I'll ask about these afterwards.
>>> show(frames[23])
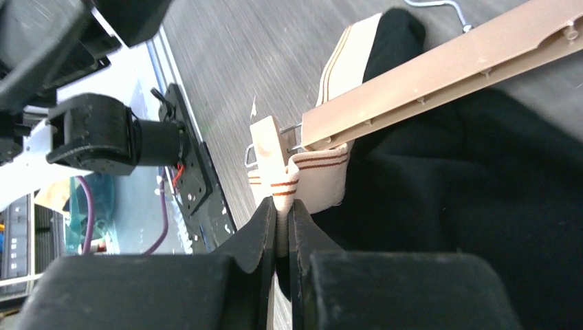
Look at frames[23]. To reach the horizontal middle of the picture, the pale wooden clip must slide left.
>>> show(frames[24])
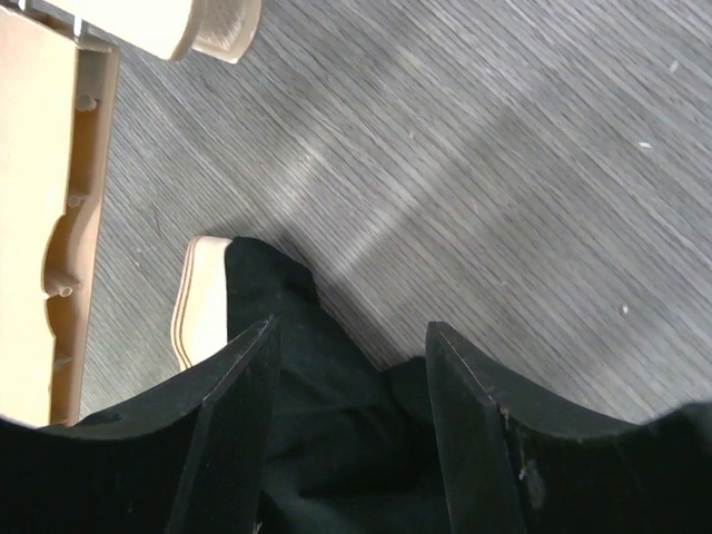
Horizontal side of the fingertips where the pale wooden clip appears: left
